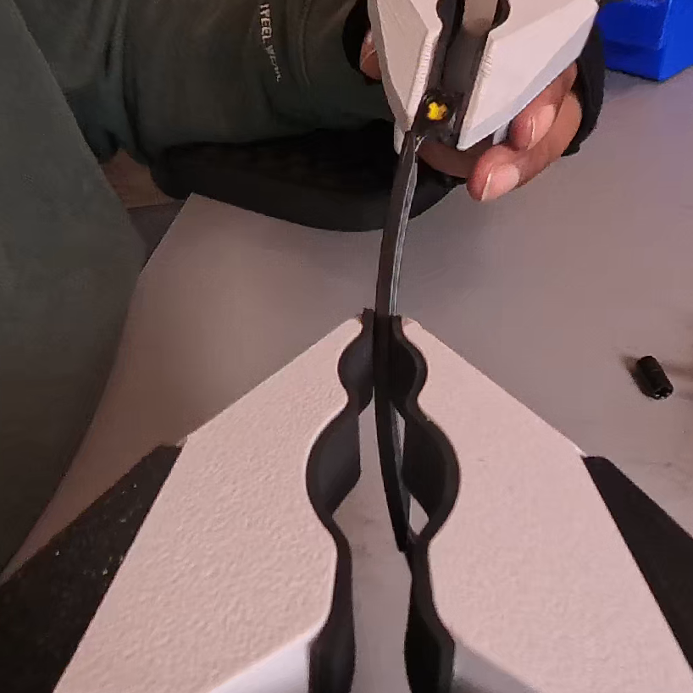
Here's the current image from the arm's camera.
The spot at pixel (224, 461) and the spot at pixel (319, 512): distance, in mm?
16
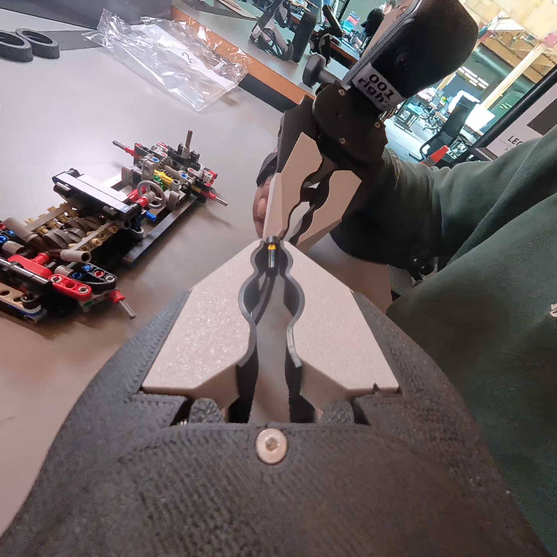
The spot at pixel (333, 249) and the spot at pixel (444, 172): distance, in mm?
200
